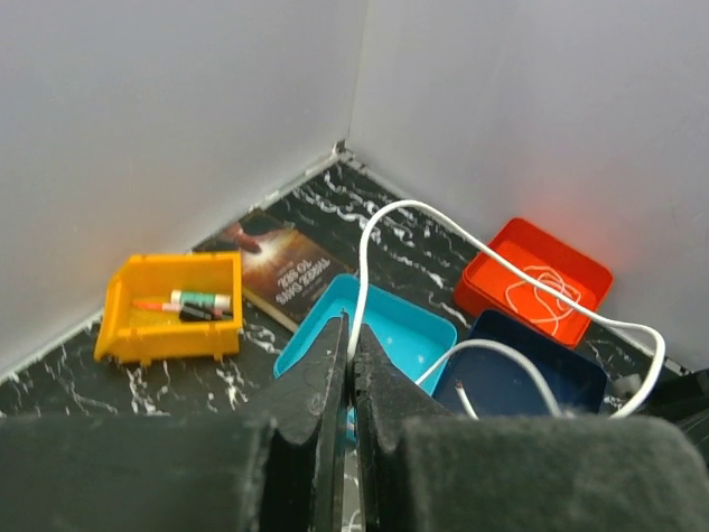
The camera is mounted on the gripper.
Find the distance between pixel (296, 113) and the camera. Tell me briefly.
The depth is 791 millimeters.
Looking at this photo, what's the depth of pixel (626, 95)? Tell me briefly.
598 millimeters from the camera.
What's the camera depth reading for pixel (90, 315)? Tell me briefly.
Pixel (90, 315) sits about 651 millimeters away.
